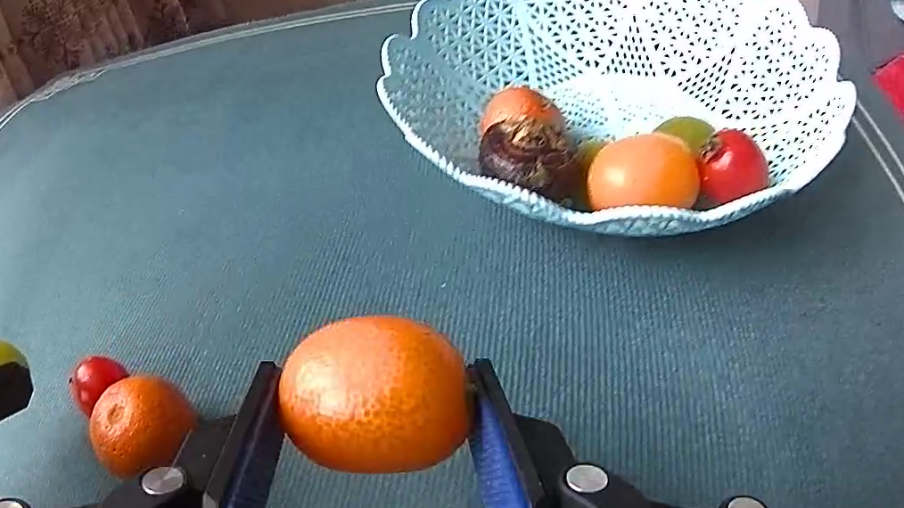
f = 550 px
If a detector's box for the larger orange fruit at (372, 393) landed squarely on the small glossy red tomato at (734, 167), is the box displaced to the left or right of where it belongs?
right
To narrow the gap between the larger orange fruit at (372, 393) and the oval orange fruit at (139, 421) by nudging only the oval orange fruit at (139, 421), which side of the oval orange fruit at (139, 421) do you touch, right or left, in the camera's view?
left
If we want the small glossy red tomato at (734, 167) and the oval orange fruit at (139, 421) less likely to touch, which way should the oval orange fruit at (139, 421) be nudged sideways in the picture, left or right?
left
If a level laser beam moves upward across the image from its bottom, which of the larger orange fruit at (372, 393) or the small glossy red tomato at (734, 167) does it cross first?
the larger orange fruit
